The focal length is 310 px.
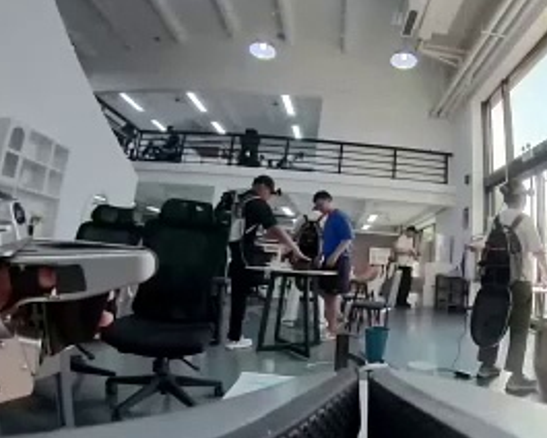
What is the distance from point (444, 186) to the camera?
636.4cm

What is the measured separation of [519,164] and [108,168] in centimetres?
662.6

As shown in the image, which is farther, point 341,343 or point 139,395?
point 139,395

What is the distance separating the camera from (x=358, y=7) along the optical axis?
5.713 meters

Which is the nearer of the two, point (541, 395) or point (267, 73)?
point (541, 395)

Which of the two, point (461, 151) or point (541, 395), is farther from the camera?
point (461, 151)

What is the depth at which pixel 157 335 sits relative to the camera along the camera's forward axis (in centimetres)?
153.0

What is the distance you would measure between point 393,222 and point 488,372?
5.812 m

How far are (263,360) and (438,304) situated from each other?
15.747 feet

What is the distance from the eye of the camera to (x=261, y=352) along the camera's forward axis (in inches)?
112.24

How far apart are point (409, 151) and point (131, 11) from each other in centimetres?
751.6

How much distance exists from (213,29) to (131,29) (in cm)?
217.8

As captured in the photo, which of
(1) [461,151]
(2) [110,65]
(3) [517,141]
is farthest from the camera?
(2) [110,65]

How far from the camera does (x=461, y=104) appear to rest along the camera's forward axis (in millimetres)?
6038

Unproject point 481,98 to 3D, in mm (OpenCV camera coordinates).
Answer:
(4247, -2622, 5315)

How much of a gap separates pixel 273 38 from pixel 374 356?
767.4cm

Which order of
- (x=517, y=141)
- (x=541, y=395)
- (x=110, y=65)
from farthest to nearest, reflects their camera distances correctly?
(x=110, y=65) > (x=517, y=141) > (x=541, y=395)

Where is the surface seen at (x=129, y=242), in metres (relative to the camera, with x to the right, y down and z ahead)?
(-1.008, 0.162, 2.198)

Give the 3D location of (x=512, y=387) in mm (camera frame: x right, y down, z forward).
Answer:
(1644, 1264, 1651)

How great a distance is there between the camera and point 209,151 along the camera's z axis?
830.2 centimetres

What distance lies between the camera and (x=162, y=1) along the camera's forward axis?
6338mm

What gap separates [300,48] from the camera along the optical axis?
7.456 metres

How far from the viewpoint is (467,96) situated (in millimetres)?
5649
